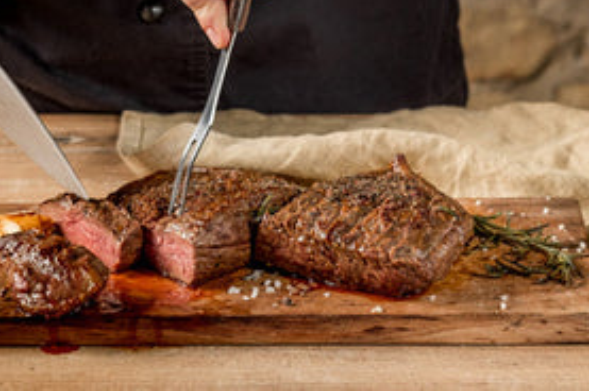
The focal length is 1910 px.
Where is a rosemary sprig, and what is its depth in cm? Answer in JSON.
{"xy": [522, 249], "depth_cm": 111.9}
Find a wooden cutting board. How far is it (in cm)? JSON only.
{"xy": [294, 307], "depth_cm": 105.7}
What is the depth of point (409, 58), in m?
1.482
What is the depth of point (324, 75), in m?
1.446
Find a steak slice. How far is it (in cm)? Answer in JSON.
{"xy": [368, 232], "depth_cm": 108.2}
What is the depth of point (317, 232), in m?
1.081
